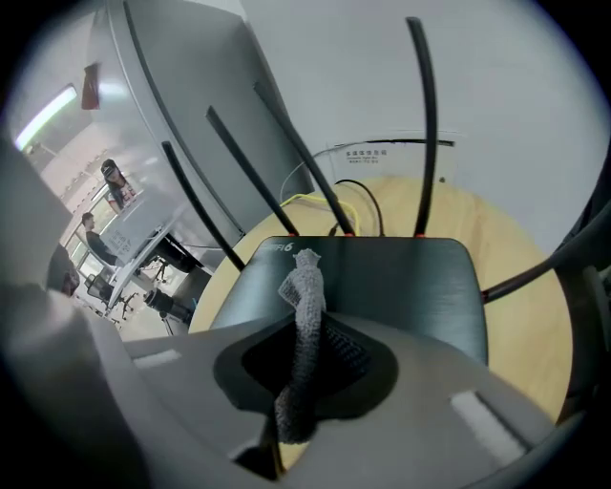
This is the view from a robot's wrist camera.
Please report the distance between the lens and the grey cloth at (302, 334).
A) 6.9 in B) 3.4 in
B) 3.4 in
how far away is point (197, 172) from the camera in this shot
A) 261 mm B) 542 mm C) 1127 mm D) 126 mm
A) 261 mm
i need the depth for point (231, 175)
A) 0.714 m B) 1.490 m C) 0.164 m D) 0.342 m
D) 0.342 m
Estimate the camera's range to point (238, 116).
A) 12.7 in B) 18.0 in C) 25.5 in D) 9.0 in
A) 12.7 in
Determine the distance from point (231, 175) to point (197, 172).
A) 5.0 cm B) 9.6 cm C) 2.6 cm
B) 9.6 cm
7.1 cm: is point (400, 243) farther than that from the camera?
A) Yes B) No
A) Yes
